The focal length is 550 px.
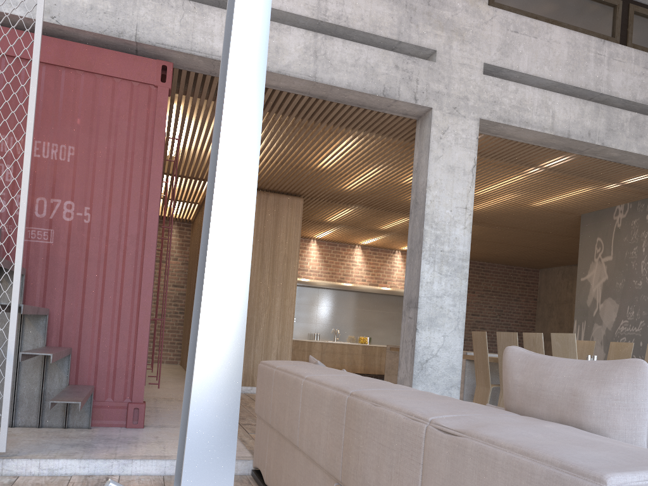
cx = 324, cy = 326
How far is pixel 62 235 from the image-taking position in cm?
447

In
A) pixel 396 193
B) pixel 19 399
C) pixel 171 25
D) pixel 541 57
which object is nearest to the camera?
pixel 19 399

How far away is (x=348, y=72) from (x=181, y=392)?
14.4ft

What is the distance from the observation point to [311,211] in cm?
1033

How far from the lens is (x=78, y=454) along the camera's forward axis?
3566mm

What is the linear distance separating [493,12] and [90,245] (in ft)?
14.7

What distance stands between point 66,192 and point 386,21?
3.28 metres

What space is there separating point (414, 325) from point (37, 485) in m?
3.44

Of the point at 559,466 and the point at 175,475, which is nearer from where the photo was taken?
the point at 175,475

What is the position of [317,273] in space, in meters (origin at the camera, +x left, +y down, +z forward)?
(0.14, -1.28, 13.25)

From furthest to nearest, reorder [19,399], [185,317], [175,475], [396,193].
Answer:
[185,317] > [396,193] > [19,399] > [175,475]

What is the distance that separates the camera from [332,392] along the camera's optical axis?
2.27m

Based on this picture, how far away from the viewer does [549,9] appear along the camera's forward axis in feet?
19.3

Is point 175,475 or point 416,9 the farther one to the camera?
point 416,9

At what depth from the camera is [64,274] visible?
4477 millimetres

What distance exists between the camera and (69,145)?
14.7ft

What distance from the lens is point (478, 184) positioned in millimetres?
7781

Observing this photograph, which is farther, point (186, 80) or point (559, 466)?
point (186, 80)

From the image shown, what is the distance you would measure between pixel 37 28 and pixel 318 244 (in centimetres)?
999

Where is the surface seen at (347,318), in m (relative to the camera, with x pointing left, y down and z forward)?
(-0.56, -0.19, 13.04)

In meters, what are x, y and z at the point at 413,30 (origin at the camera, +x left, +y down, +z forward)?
(-0.85, -2.82, 5.27)

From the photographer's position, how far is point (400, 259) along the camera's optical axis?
13.9 metres

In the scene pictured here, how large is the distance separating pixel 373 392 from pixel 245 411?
489cm
